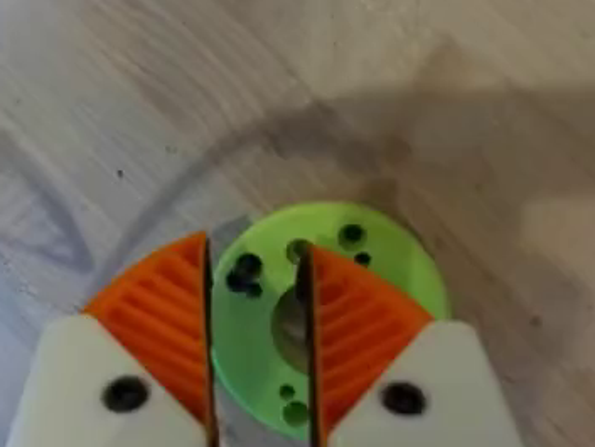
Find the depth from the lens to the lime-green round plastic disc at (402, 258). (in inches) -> 8
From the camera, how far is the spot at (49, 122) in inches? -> 9
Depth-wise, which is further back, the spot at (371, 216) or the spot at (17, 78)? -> spot at (17, 78)
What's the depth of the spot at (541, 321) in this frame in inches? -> 9
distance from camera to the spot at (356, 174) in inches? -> 9
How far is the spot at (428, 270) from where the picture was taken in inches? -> 8
